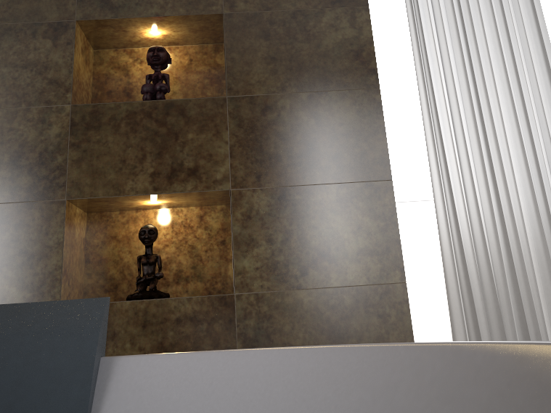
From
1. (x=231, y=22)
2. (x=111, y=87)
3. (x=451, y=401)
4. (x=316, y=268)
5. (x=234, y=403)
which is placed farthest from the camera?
(x=111, y=87)

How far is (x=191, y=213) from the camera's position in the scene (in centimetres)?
256

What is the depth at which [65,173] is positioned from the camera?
228 cm

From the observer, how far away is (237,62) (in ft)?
7.80

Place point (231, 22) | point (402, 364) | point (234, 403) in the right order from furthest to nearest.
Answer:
point (231, 22), point (234, 403), point (402, 364)

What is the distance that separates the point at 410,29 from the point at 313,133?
0.57m

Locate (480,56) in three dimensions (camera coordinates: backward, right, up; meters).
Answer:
(-2.39, 0.80, 0.58)

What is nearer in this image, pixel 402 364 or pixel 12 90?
pixel 402 364

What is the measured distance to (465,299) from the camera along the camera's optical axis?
2.17 metres

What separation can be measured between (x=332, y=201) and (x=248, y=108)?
0.47m

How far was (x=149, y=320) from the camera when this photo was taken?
2207mm

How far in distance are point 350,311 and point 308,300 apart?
0.15m

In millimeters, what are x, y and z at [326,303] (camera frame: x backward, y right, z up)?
(-2231, 172, -320)

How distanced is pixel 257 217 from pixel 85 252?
74 centimetres

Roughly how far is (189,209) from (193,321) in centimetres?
51

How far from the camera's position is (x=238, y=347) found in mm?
2199

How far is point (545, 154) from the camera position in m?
2.32

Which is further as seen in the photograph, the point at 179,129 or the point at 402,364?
the point at 179,129

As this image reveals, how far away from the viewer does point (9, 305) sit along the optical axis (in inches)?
57.4

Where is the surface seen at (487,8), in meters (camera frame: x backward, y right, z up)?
(-2.40, 0.84, 0.78)

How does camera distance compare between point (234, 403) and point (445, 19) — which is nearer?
point (234, 403)

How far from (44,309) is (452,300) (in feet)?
4.33

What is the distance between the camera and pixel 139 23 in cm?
245
